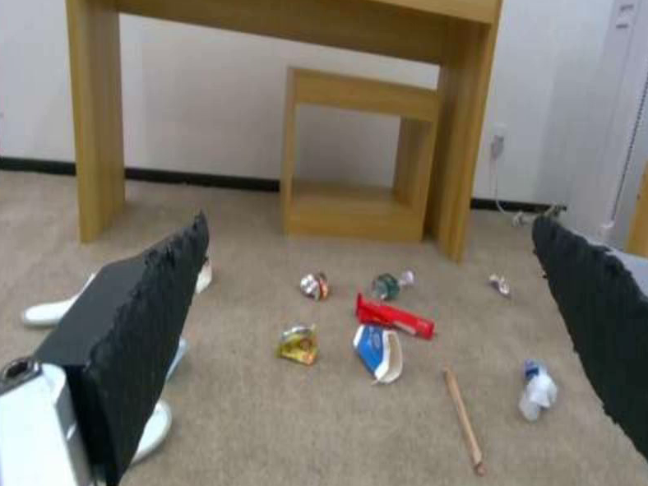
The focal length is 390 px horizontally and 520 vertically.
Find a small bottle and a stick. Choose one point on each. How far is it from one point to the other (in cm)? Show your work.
Small bottle: at (387, 288), depth ~ 118.9 cm
Stick: at (472, 444), depth ~ 75.9 cm
Gap in the image plane ~ 21.6 cm
Depth gap = 118.9 - 75.9 = 43.0 cm
Straight-line distance = sqrt(gap in the image plane**2 + depth gap**2) = sqrt(21.6**2 + 43.0**2) = 48.1 cm
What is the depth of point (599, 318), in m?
0.092
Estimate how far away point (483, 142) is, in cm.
211.2
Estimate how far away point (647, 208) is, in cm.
143.2
